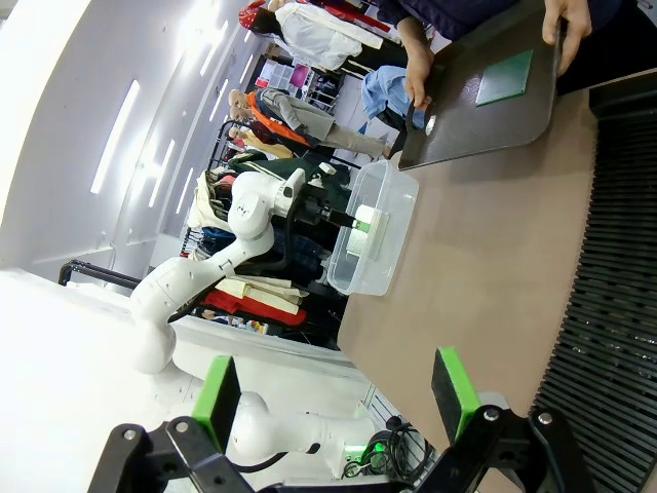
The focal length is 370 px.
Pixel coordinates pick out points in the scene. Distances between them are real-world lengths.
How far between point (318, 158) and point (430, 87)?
2754 mm

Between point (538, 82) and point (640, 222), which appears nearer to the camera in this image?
point (640, 222)

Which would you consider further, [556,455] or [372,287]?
[372,287]

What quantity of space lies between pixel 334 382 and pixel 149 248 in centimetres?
497.8

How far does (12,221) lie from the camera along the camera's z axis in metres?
1.611

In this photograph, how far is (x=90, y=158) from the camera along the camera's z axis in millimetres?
2562

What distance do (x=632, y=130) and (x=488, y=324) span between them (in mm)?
344

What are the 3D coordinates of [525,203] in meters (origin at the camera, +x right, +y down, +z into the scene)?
(0.297, -0.077, 0.504)

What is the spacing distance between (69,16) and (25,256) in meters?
1.549

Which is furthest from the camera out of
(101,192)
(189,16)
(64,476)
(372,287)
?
(189,16)

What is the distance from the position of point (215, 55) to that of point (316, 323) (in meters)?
5.131

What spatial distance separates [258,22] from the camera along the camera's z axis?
6.740 ft

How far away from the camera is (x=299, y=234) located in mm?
1996

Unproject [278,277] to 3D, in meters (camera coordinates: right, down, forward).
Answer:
(-0.289, 0.131, 2.102)

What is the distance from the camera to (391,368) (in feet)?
2.432

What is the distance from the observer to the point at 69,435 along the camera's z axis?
1.618 metres

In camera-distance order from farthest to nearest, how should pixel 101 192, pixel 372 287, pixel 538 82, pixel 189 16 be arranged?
pixel 189 16 → pixel 101 192 → pixel 372 287 → pixel 538 82

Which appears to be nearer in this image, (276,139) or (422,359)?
(422,359)

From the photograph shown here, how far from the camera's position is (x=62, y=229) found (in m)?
2.389

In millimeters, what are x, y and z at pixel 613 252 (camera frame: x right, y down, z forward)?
(309, -3, 319)

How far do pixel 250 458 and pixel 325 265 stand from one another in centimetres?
133.1

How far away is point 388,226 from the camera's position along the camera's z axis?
0.823 metres

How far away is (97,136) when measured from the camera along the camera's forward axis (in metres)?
2.515
